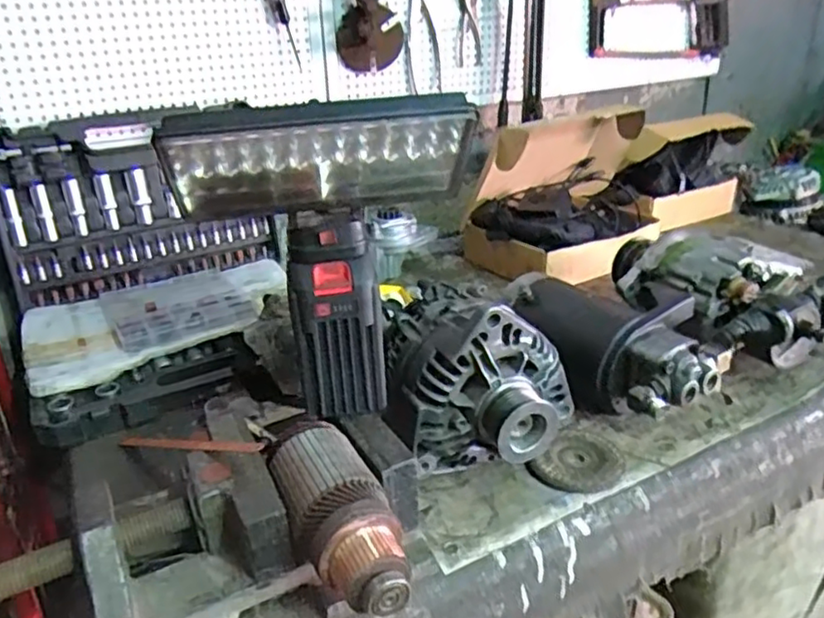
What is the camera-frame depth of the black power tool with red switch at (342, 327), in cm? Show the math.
Edges: (323, 214), (350, 415)
Actual span across the line of sight ≈ 17.3 cm
Apparent span = √((350 - 323)² + (415 - 214)²) = 203 px
Focal length ≈ 650 px
Distance from the camera = focal length · actual span / apparent span = 650 · 17.3 / 203 = 55.4 cm
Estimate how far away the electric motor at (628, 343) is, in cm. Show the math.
Edges: (511, 286), (721, 385)
Actual span across the line of sight ≈ 26.5 cm
Apparent span = √((721 - 511)² + (385 - 286)²) = 232 px
Distance from the camera = focal length · actual span / apparent span = 650 · 26.5 / 232 = 74.2 cm
